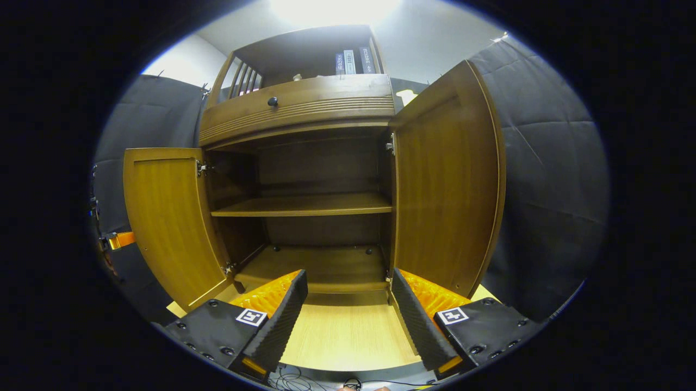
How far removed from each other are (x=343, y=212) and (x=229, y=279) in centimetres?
50.0

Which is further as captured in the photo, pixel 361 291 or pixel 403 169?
pixel 361 291

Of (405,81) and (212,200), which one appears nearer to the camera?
(212,200)

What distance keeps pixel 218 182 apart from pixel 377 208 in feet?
1.687

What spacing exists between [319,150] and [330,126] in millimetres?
335

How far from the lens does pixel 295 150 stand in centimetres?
68.7

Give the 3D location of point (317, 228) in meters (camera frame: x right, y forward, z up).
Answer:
(-0.145, 0.767, -0.149)

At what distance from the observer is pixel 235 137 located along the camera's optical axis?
35.8cm

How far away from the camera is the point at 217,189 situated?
45.4cm

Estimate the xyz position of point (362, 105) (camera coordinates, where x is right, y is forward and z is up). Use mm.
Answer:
(31, 344, 246)

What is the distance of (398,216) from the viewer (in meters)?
0.363

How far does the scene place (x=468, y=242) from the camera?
138 millimetres

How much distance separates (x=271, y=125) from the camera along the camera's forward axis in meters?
0.348

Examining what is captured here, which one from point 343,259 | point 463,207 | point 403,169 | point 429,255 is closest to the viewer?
point 463,207

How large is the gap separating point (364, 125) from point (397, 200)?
205mm

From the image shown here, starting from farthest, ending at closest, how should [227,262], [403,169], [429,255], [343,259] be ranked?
[343,259] → [227,262] → [403,169] → [429,255]

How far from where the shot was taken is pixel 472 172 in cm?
13.0

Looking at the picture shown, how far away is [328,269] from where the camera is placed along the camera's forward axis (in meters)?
0.581

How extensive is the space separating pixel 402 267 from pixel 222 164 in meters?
0.648

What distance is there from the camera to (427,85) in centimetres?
107.8

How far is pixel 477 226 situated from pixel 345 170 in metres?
0.616

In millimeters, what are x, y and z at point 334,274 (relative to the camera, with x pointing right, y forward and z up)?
(-50, 546, -291)
